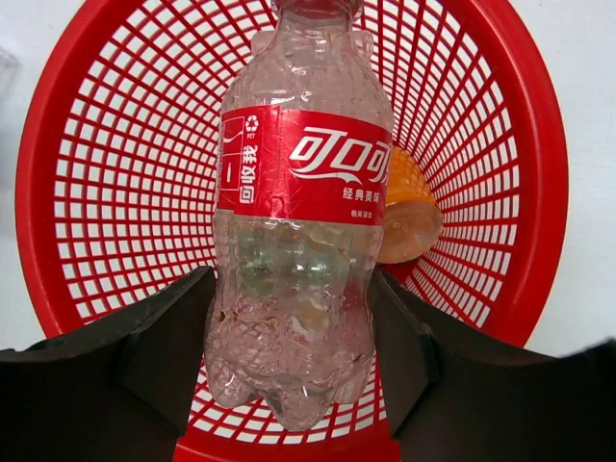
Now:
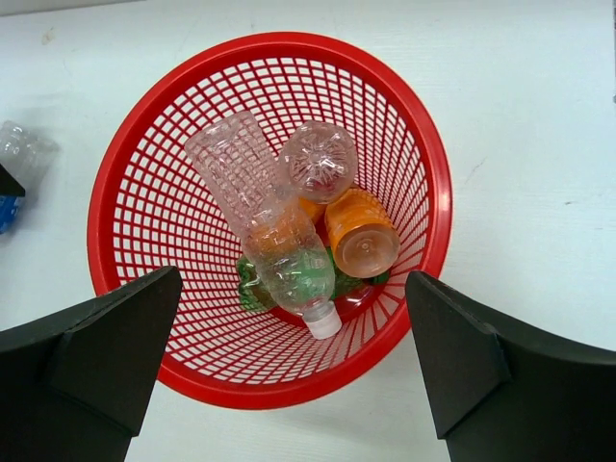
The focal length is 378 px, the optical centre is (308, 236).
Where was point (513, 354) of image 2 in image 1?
on the gripper
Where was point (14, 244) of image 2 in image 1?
out of view
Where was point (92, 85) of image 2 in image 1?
out of view
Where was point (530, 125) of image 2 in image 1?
out of view
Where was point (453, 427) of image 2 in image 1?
on the gripper
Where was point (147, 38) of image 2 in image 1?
out of view
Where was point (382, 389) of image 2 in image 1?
hidden
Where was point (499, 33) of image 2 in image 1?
out of view
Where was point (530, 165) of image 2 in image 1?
out of view
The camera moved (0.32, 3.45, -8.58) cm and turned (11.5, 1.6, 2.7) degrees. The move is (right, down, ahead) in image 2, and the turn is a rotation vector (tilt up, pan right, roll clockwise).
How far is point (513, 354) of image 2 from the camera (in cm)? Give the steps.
Match in image 1: it moves with the camera, so can't triangulate
Estimated depth ~ 7.2 cm
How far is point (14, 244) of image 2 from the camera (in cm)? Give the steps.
Match in image 1: out of view, so can't triangulate
Estimated depth ~ 58.1 cm
